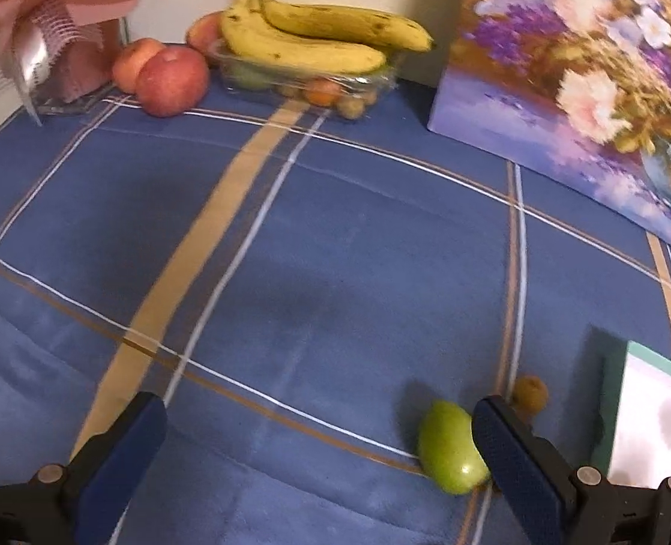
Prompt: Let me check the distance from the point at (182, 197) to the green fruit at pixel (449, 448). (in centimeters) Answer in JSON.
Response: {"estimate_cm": 25.1}

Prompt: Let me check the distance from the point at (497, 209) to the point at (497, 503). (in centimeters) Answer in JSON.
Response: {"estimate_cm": 22.6}

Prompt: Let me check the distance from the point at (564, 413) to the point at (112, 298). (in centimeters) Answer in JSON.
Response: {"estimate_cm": 31.8}

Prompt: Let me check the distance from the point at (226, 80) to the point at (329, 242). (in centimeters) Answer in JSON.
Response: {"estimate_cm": 22.5}

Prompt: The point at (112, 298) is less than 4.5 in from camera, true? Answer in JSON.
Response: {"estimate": false}

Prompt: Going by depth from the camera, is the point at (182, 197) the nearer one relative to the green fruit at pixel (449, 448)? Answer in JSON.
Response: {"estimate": false}

